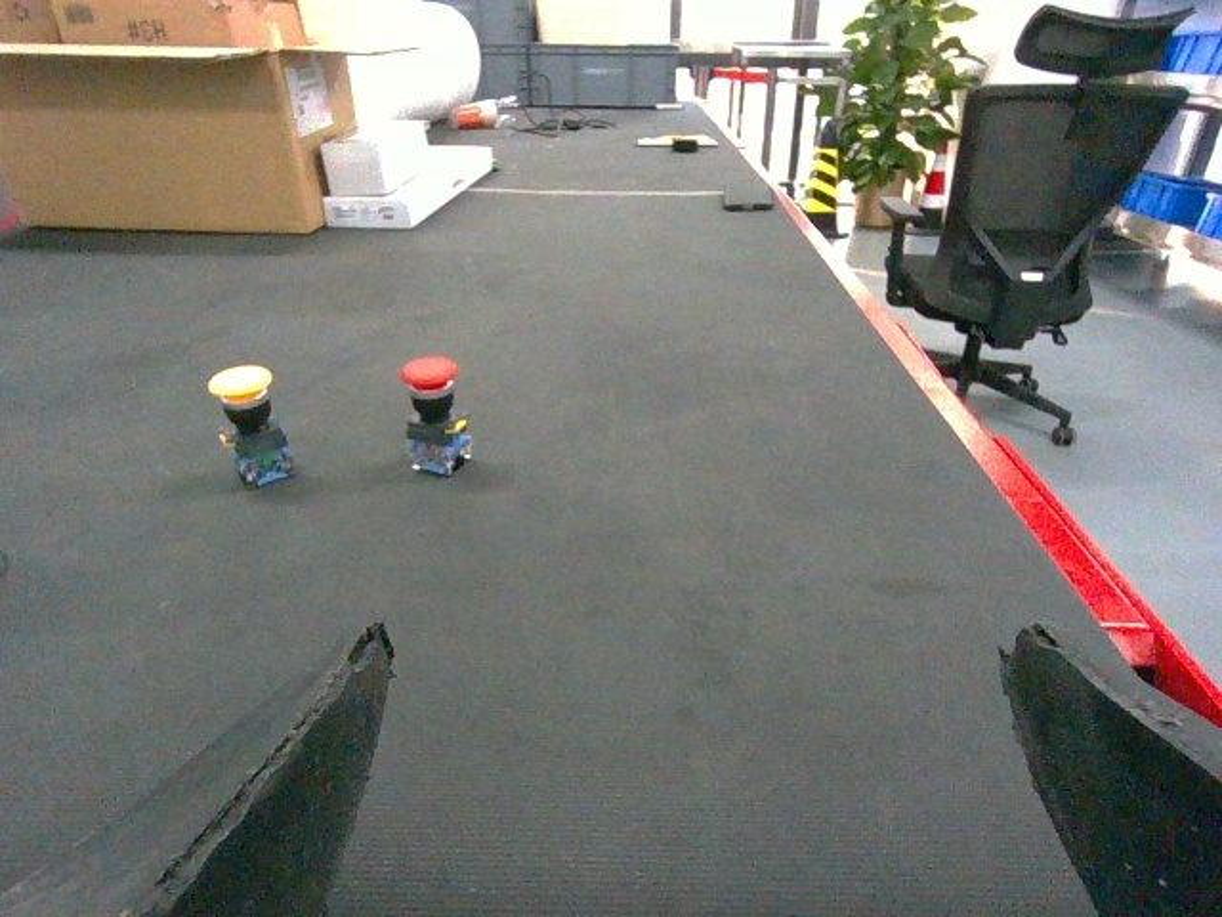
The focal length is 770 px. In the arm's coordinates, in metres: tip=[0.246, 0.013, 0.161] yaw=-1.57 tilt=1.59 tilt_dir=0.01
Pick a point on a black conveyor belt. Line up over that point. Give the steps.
Black conveyor belt: at (715, 591)
Spot straight below the gripper: below the picture
Gap right in the picture ≈ 0.040 m
Gap up in the picture ≈ 0.280 m
Picture right, in the arm's axes = (cos(yaw), sin(yaw)) = (cos(-1.57), sin(-1.57)) = (0.001, -1.000)
Picture up, in the arm's axes = (-sin(yaw), cos(yaw)) = (1.000, 0.001)
Move = gap right × picture right + gap up × picture up = 0.040 × (0.001, -1.000) + 0.280 × (1.000, 0.001) = (0.280, -0.040) m
New position = tip + move = (0.246, 0.013) + (0.280, -0.040) = (0.526, -0.027) m
Distance to move = √(0.280² + (-0.040)²) = 0.283 m
Lined up before moving (within 0.02 m)? 0.283 ≥ 0.02, so no
